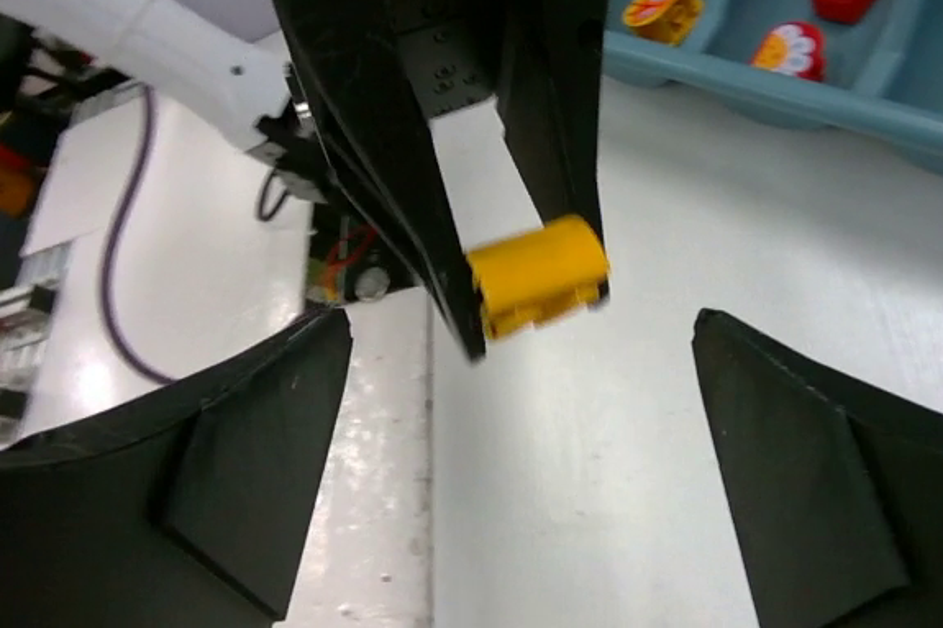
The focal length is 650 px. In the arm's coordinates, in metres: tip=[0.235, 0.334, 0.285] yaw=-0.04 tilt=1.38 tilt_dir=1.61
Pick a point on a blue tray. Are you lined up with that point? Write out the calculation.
Blue tray: at (909, 69)
Going straight down, the gripper lands at: (712, 483)
Offset right in the picture ≈ 0.157 m
Offset up in the picture ≈ 0.221 m
Picture right, in the arm's axes = (cos(yaw), sin(yaw)) = (cos(-0.04), sin(-0.04)) = (0.999, -0.040)
Picture up, in the arm's axes = (-sin(yaw), cos(yaw)) = (0.040, 0.999)
Move = offset right × picture right + offset up × picture up = 0.157 × (0.999, -0.040) + 0.221 × (0.040, 0.999) = (0.166, 0.214) m
Goal = tip + move = (0.235, 0.334) + (0.166, 0.214) = (0.401, 0.548) m
Distance to move = √(0.166² + 0.214²) = 0.271 m
Lined up (within 0.02 m)? 0.271 ≥ 0.02, so no
